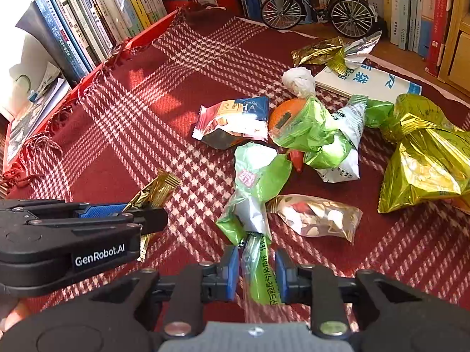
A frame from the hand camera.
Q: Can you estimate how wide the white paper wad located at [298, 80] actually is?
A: 0.033 m.
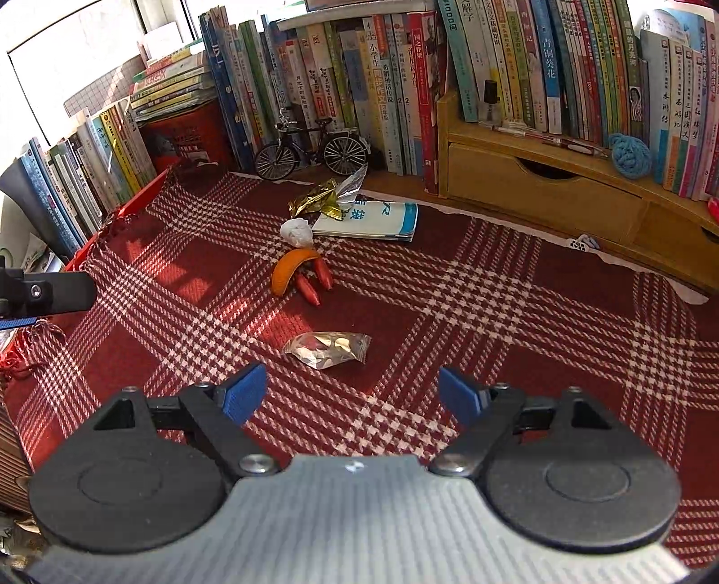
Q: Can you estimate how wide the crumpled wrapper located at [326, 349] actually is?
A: 0.031 m.
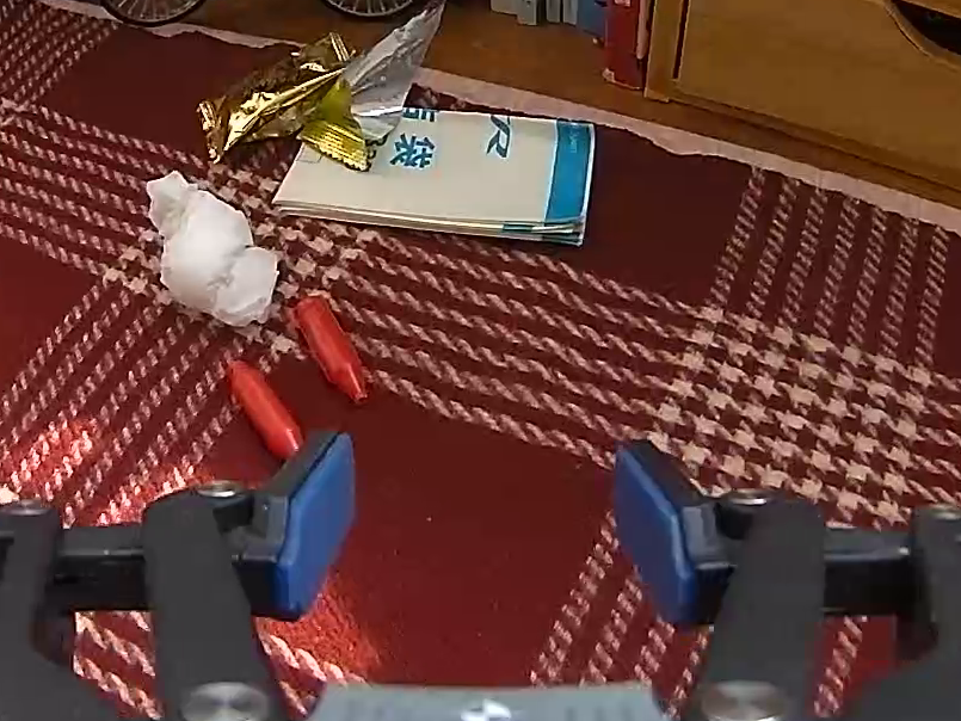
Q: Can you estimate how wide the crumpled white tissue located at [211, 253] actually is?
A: 0.039 m.
